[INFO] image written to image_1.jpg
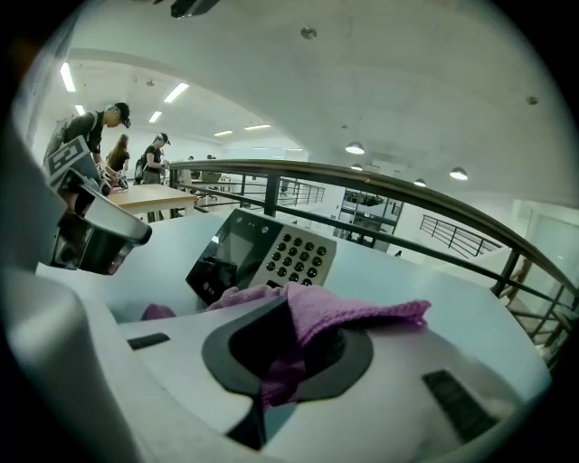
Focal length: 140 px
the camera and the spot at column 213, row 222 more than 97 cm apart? No
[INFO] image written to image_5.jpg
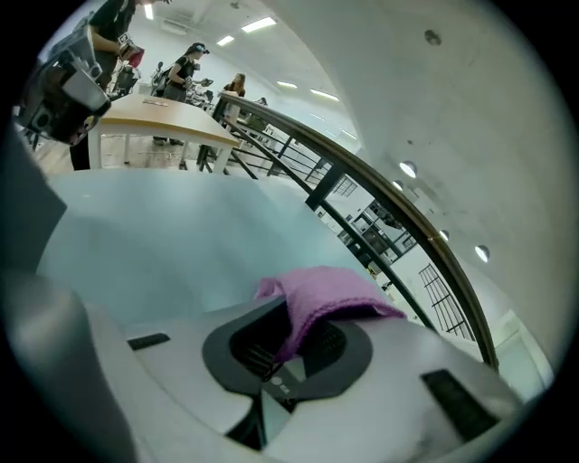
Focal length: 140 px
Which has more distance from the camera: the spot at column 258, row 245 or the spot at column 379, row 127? The spot at column 379, row 127
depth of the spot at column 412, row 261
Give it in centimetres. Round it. Around 490 cm
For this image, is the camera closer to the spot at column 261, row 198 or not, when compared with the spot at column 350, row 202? Yes
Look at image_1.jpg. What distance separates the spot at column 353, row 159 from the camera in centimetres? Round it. Around 496 cm
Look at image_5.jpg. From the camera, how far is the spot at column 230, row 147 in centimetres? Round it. Around 70 cm
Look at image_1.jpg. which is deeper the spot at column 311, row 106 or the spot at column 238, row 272 The spot at column 311, row 106
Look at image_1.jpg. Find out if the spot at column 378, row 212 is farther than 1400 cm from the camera No
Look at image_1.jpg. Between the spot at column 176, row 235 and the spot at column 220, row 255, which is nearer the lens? The spot at column 220, row 255
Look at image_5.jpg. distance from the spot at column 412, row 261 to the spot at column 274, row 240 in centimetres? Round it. Around 739 cm
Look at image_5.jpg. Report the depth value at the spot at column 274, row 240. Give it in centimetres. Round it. Around 27 cm
